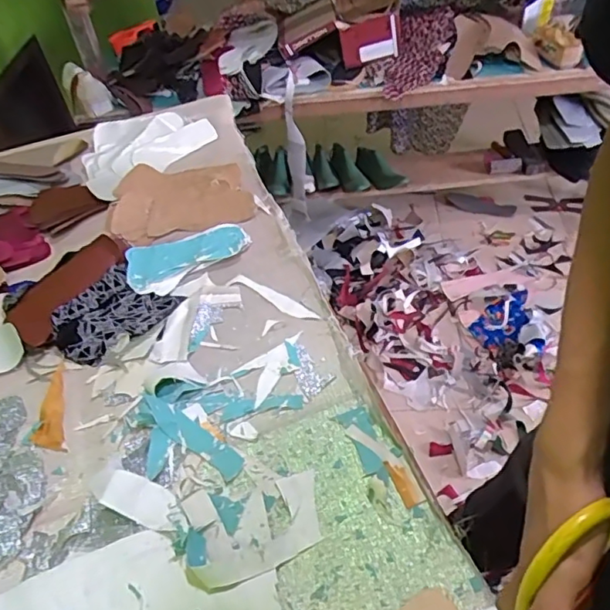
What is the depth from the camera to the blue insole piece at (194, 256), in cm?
81.7
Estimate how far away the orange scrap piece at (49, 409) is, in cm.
67.1
